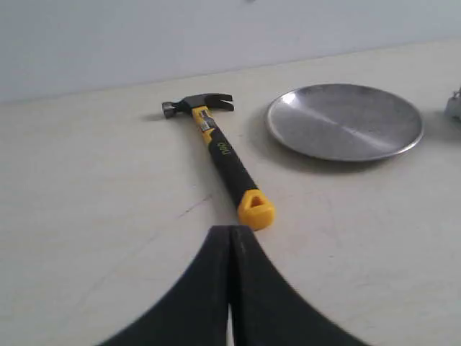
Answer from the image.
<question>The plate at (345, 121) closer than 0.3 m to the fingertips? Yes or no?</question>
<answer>no</answer>
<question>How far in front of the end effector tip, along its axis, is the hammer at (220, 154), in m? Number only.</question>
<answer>0.292</answer>
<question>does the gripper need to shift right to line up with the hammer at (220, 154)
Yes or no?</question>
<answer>no</answer>
